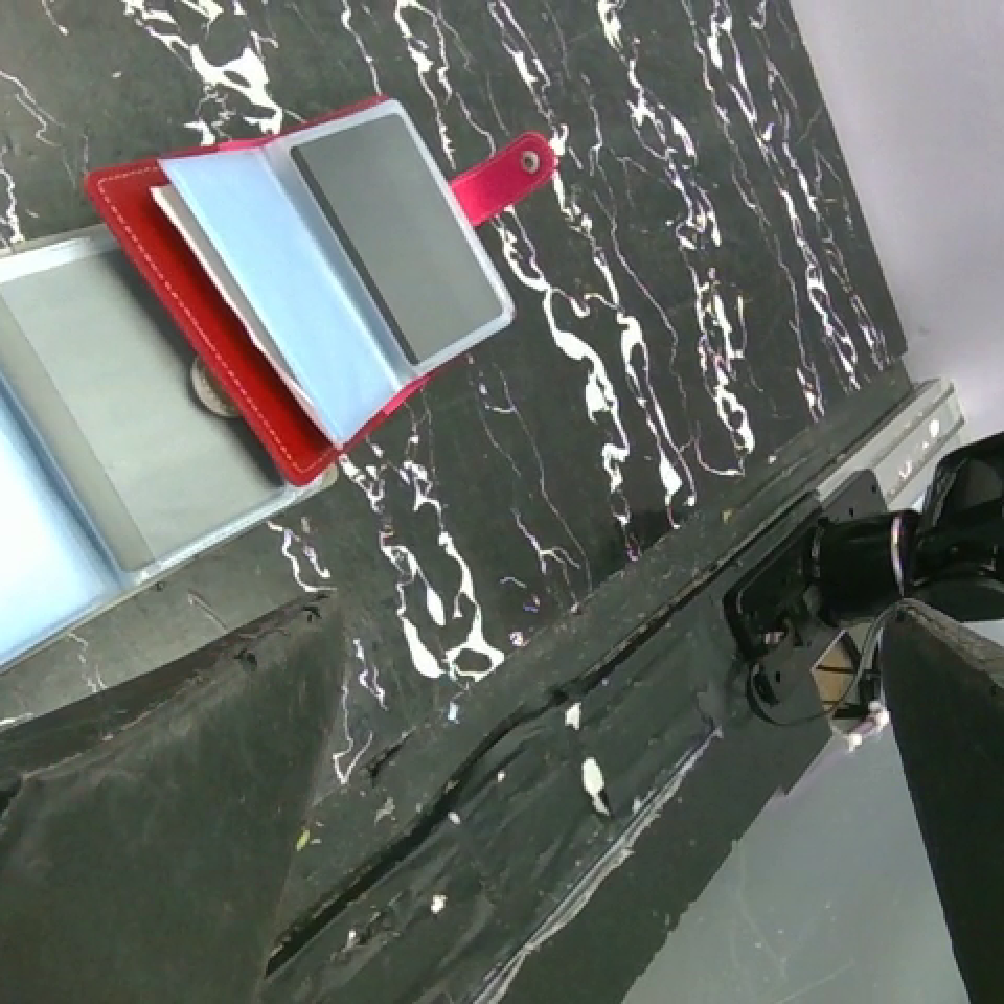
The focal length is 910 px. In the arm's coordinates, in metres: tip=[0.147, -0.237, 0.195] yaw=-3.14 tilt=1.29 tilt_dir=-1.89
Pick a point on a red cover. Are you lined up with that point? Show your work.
Red cover: at (494, 183)
Spot straight below the gripper: (154, 681)
Error right in the image ≈ 0.103 m
Error up in the image ≈ 0.218 m
Image right, in the arm's axes = (cos(yaw), sin(yaw)) = (cos(-3.14), sin(-3.14)) = (-1.000, -0.002)
Image up, in the arm's axes = (-sin(yaw), cos(yaw)) = (0.002, -1.000)
Move = error right × image right + error up × image up = 0.103 × (-1.000, -0.002) + 0.218 × (0.002, -1.000) = (-0.103, -0.218) m
Goal = tip + move = (0.147, -0.237) + (-0.103, -0.218) = (0.044, -0.455) m
Length of the move = √((-0.103)² + (-0.218)²) = 0.241 m
Lined up (within 0.02 m)? 0.241 ≥ 0.02, so no
